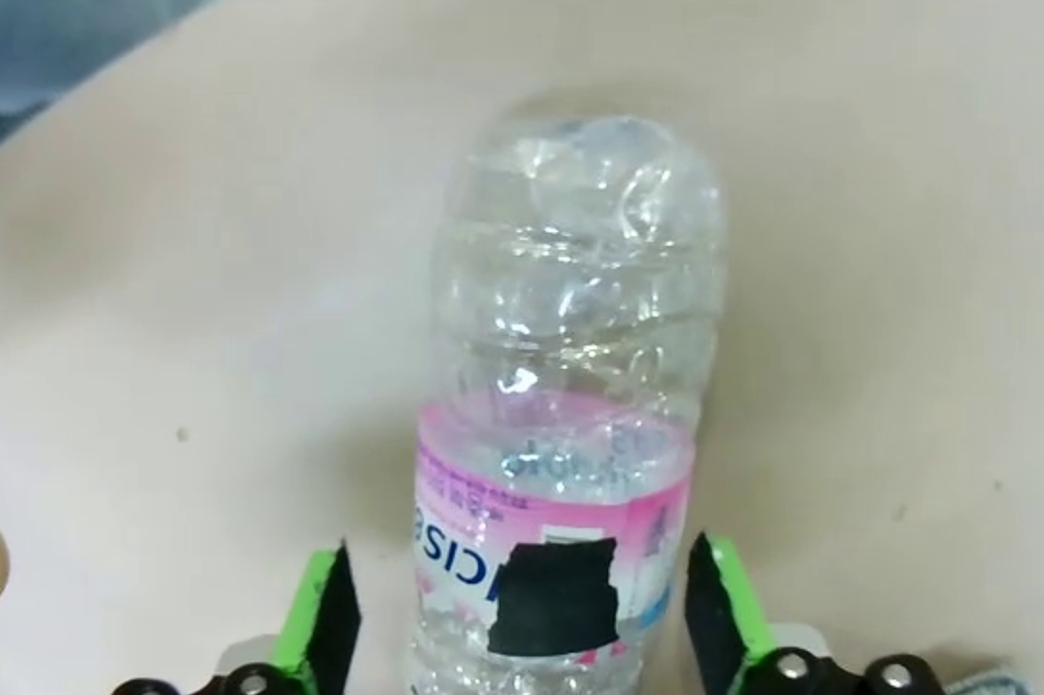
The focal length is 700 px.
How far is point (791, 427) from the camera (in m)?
0.15
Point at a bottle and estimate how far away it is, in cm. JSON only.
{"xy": [578, 273], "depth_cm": 10.7}
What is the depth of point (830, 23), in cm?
12.6
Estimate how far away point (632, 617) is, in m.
0.12
